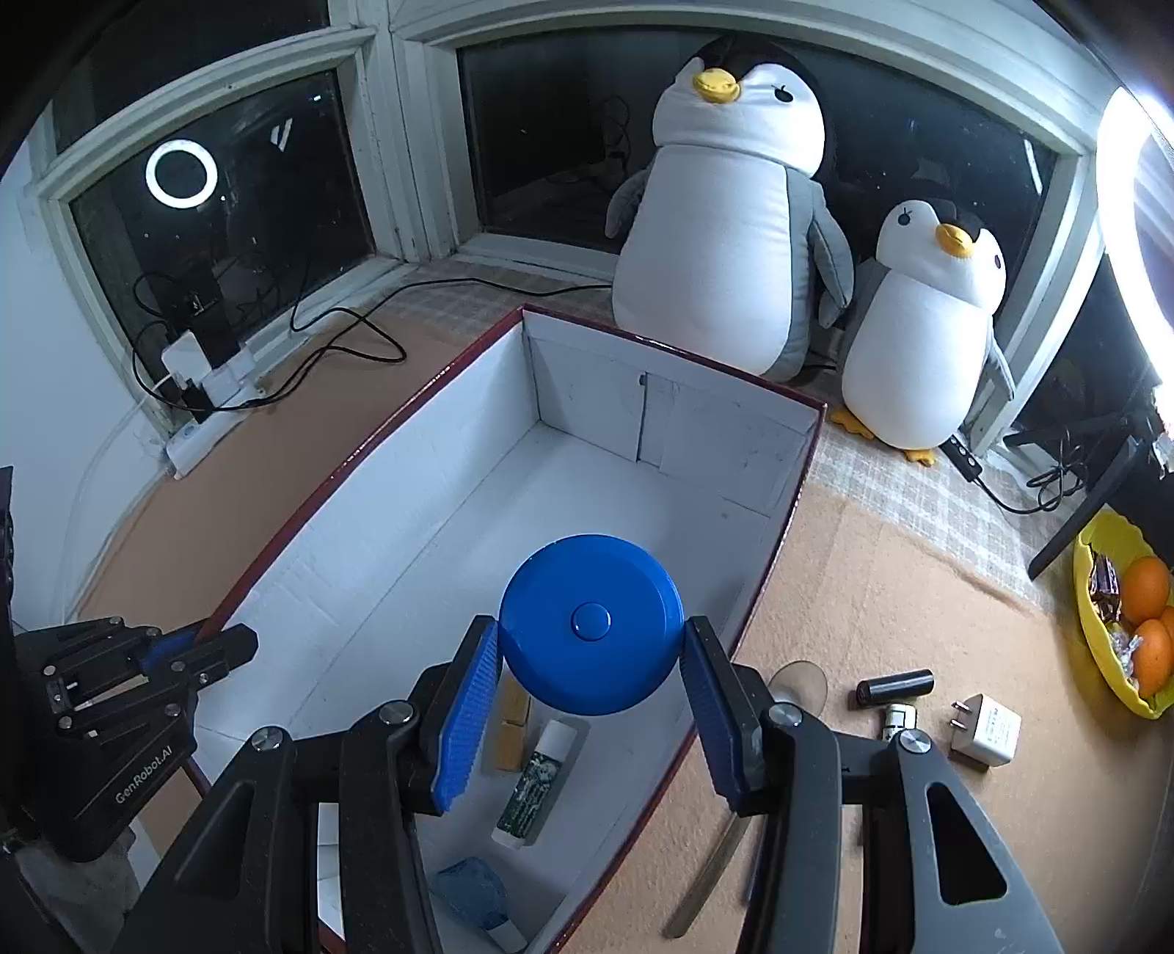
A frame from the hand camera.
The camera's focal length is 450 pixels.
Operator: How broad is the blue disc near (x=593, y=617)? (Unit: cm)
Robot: 4.8
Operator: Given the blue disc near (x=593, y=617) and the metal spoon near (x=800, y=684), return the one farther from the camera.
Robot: metal spoon
